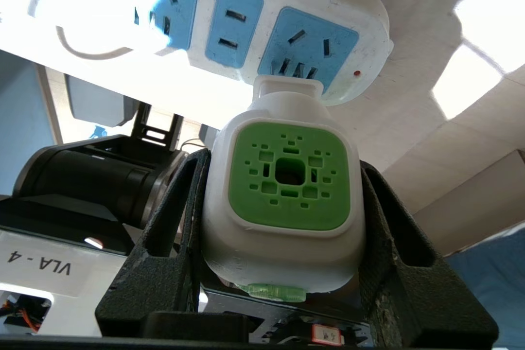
Prompt: how far and which way, in camera directions (left/right, up/down, forward/back), is the green grille at (289,175) from the power strip at (311,39)? (in cm) Count right and up and forward as positive. Return JSON.
Response: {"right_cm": -1.2, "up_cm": -5.7, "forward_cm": -2.2}

Prompt: Check this for me: is the green grille wider than 2 cm? Return JSON.
Response: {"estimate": true}

